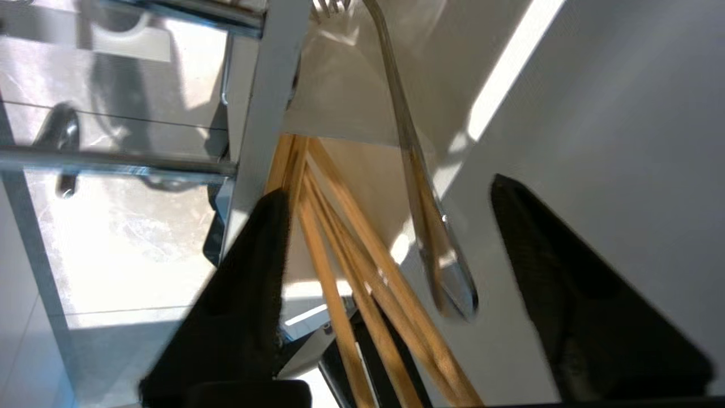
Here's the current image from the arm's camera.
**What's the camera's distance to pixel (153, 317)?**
approx. 0.978 meters

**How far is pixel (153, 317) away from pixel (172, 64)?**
approx. 0.692 meters

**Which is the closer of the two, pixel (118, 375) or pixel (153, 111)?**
pixel (153, 111)

